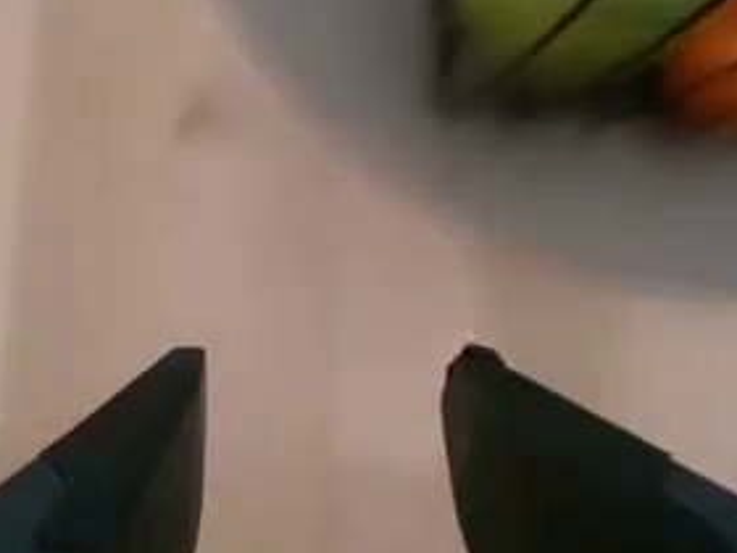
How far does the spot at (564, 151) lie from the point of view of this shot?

Depth: 29cm.

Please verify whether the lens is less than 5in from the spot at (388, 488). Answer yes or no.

no

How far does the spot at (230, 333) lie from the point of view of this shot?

I'd estimate 25cm.

